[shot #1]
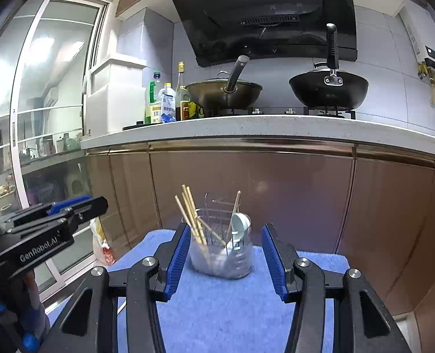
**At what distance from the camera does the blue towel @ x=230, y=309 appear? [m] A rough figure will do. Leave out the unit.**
0.27

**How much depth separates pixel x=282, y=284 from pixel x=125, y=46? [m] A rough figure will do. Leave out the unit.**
0.72

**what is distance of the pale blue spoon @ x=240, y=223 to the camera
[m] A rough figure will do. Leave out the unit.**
0.32

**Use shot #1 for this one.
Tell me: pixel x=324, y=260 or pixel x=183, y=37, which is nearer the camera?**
pixel x=324, y=260

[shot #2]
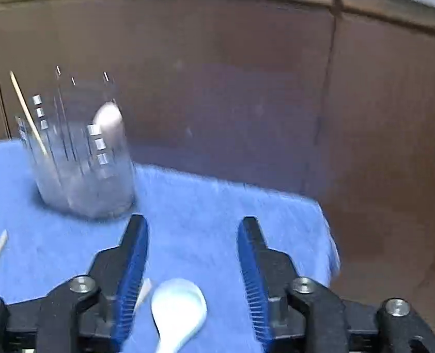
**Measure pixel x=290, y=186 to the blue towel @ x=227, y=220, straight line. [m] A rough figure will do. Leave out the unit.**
0.11

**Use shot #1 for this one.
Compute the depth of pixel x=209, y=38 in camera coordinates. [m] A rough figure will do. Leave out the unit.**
0.75

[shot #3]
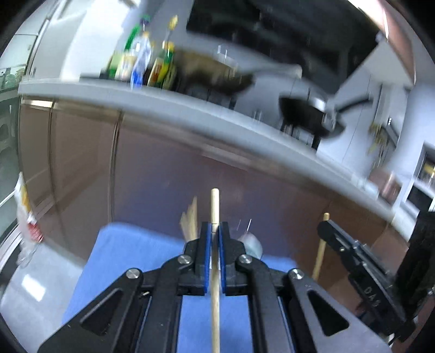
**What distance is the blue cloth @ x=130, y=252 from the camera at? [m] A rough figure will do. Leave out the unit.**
0.34

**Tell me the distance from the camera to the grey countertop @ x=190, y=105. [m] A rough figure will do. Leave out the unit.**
0.28

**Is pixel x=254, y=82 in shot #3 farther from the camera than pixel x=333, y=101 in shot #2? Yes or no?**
yes

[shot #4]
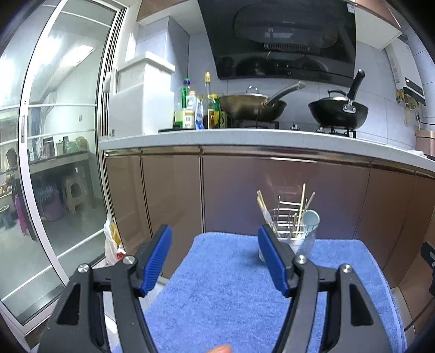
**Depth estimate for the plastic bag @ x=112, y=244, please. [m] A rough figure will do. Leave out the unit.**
0.79

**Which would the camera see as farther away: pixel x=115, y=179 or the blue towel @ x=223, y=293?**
pixel x=115, y=179

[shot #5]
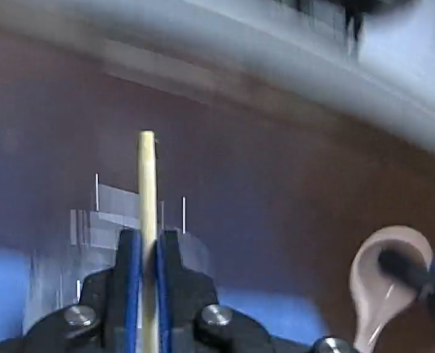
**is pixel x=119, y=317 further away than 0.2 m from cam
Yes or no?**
no

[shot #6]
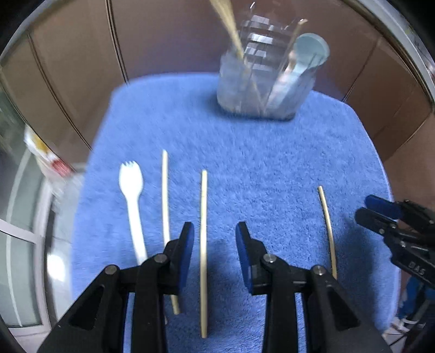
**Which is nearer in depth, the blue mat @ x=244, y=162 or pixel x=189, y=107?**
blue mat @ x=244, y=162

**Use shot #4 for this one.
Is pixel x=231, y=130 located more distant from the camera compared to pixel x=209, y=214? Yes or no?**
no

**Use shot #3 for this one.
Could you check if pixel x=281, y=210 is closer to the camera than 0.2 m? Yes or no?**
no

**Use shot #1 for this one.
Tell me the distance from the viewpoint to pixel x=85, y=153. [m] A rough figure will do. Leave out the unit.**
0.80

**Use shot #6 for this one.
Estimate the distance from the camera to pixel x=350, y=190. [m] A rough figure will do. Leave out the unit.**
0.21

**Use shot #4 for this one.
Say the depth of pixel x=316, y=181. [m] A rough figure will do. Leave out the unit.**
0.43

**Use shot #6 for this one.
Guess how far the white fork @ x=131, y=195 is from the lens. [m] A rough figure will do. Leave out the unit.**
0.18

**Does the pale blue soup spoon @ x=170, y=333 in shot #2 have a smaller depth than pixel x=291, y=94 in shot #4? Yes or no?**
yes

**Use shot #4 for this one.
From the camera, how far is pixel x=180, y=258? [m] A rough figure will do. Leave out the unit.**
0.68

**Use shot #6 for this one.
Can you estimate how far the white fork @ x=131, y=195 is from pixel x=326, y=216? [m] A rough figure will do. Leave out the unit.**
0.25

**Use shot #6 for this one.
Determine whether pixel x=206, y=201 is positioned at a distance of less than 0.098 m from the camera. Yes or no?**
no

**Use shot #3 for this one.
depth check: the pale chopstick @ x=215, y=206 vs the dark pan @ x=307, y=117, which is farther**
dark pan

